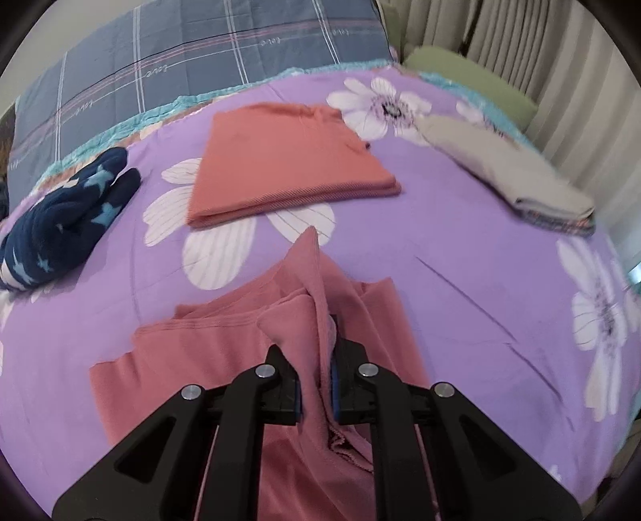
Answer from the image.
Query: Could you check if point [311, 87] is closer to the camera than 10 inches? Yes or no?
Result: no
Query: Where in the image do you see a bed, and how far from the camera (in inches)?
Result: [461, 249], 7.1 inches
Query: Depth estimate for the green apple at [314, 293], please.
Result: green apple not found
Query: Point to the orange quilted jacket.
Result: not visible
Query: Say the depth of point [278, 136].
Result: roughly 11.0 inches
